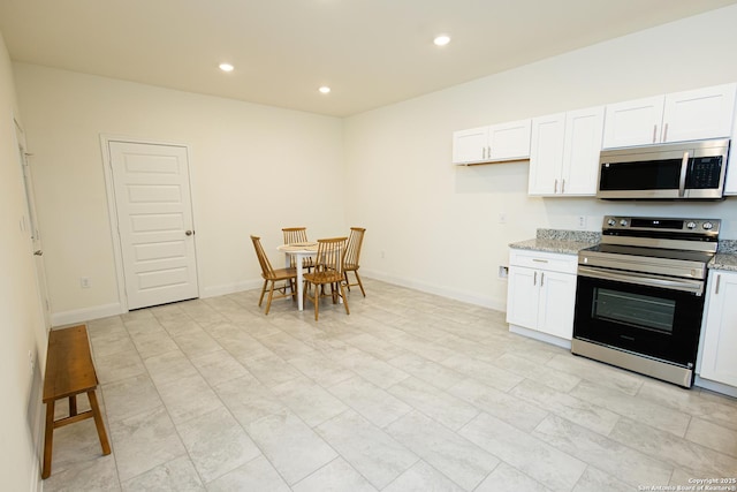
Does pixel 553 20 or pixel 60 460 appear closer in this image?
pixel 60 460

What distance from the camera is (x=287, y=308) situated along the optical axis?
4426 mm

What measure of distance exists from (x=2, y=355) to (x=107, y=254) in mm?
3142

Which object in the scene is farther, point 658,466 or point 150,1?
point 150,1

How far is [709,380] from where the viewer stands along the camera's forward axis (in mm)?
2441

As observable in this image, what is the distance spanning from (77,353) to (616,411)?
346 centimetres

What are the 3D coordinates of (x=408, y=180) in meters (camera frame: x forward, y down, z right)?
(5.18, -0.98, 0.59)

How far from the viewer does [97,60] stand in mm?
3477

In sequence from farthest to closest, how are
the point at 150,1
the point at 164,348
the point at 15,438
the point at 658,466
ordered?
the point at 164,348 > the point at 150,1 > the point at 658,466 > the point at 15,438

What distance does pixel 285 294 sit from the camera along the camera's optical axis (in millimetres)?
4754

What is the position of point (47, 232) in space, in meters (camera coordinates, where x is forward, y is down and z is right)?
(3.75, -0.15, -3.47)

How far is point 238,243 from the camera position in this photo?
17.0 ft

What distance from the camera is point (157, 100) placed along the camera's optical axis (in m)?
4.32

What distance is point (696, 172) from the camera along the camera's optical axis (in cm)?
255

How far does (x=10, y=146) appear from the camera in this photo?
8.50 feet

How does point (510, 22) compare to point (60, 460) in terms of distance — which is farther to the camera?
point (510, 22)

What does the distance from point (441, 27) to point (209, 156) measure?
3453mm

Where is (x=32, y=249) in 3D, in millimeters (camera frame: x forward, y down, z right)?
(3111, 31, -3017)

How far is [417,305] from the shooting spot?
14.6 ft

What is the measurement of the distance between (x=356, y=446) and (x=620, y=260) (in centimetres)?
238

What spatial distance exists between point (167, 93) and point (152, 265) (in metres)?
2.19

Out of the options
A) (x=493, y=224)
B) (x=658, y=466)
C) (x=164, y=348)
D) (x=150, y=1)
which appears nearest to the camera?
(x=658, y=466)

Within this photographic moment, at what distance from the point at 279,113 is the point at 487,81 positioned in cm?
309
